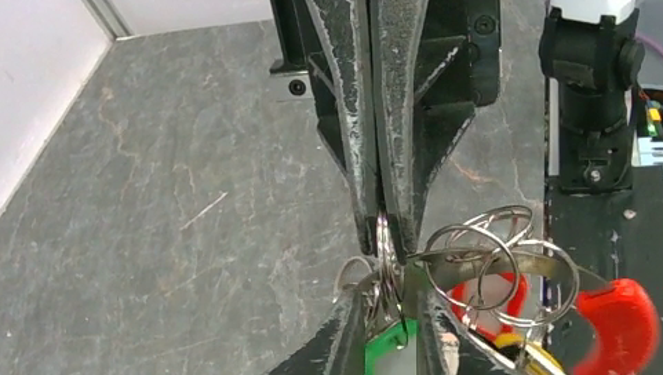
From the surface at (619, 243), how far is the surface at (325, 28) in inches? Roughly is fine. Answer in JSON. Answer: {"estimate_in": 18}
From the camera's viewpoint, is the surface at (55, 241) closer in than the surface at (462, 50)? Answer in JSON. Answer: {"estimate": false}
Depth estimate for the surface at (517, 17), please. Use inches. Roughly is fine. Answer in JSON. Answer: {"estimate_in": 31}
